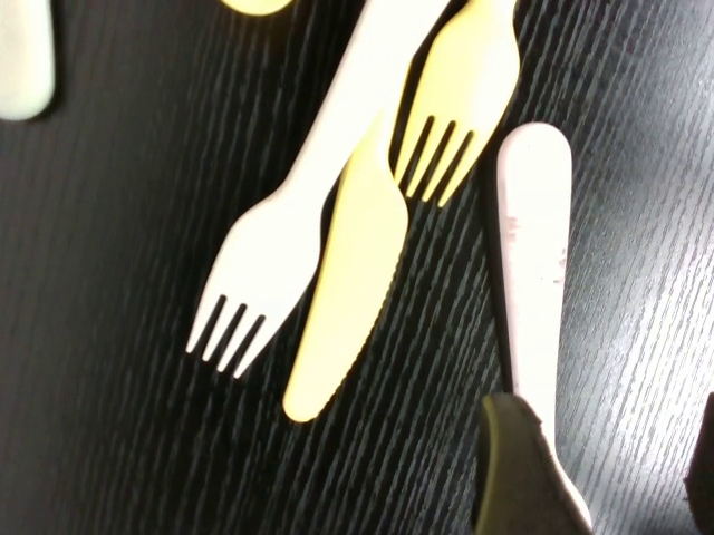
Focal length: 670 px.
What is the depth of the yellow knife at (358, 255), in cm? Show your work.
Physical size ~ 2.1 cm
Edges: (326, 247), (395, 265)
Size in the image = sqrt((395 - 326)**2 + (265 - 247)**2) = 71 px
Distance from the camera = focal length * physical size / size in the image = 670 * 2.1 / 71 = 19.8 cm
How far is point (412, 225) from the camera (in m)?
0.20
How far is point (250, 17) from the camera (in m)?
0.19
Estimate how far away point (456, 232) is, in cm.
20.3
